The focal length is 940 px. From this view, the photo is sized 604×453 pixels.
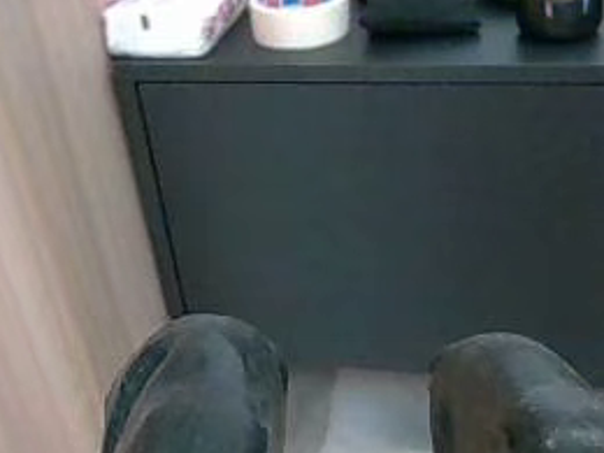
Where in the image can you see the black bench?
(600,147)

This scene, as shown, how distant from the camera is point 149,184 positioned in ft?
2.982

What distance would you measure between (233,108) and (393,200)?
166 millimetres

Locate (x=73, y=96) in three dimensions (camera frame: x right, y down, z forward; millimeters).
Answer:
(-195, -109, 811)

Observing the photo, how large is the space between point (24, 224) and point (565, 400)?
73.5 centimetres

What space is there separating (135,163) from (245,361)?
32.92 inches

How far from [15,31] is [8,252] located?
7.09 inches

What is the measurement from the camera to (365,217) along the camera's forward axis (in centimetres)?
87.6

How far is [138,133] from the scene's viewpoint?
34.79 inches

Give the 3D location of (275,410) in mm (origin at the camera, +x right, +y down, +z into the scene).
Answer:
(-2, 16, 80)

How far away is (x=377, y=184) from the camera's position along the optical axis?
2.814ft

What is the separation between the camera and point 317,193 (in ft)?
2.875

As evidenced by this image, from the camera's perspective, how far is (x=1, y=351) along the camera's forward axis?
2.810ft

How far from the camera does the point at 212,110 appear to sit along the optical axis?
856 millimetres

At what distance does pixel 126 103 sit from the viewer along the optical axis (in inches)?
34.30
